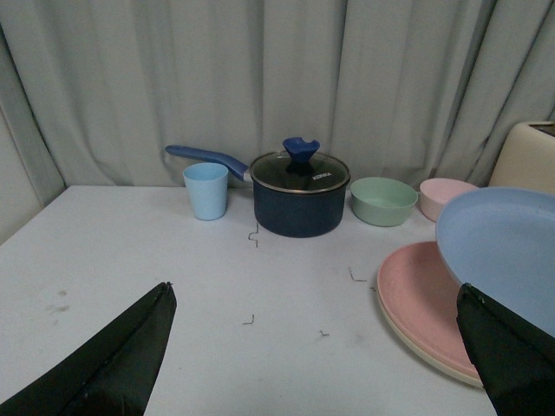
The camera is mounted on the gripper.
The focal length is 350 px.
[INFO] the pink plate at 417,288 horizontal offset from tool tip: 17.7 cm right
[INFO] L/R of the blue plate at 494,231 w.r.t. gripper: right
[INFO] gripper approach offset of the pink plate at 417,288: 26.7 cm
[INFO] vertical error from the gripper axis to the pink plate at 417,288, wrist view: 24.4 cm down
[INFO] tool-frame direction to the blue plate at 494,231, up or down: down
